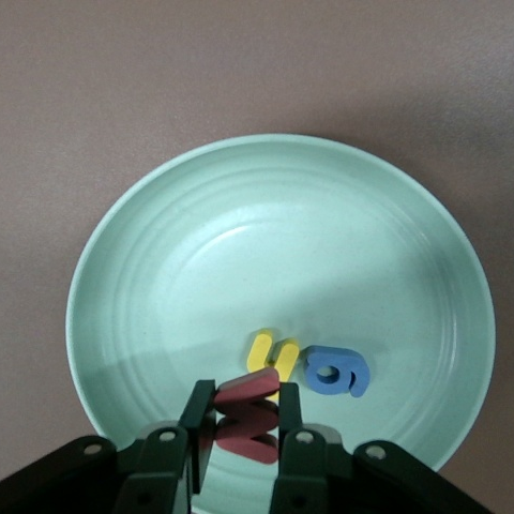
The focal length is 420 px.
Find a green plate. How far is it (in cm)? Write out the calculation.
Position in the image: (298, 236)
Edges: (72, 281), (493, 310)
Span in pixels = √((493 - 72)² + (310 - 281)²) = 422 px
True span ≈ 18.9 cm
Distance from the camera = focal length × true span / span in pixels = 420 × 18.9 / 422 = 18.8 cm
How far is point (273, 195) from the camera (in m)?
0.197
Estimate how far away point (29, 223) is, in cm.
21.2
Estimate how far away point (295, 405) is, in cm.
14.1
